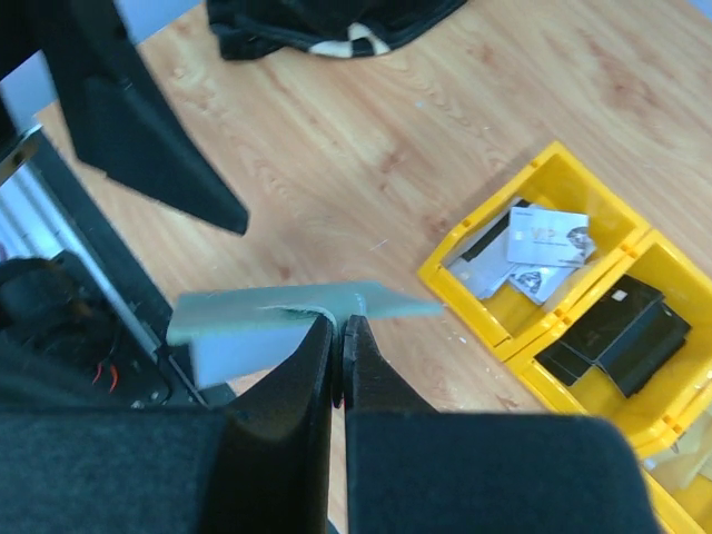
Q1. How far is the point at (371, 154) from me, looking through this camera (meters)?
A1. Roughly 0.540 m from the viewpoint.

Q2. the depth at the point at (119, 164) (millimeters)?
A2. Its depth is about 192 mm.

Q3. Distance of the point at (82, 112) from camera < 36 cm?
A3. yes

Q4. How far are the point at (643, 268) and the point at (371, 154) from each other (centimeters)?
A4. Just about 30.3 cm.

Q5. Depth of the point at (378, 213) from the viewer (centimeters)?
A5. The depth is 52.3 cm.

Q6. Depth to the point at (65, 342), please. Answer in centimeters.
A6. Roughly 38.5 cm.

